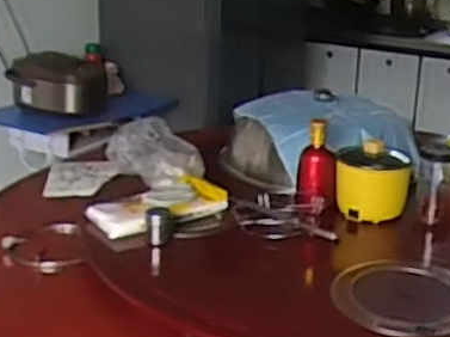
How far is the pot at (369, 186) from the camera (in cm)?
163.2
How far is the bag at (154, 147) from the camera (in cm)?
169.4
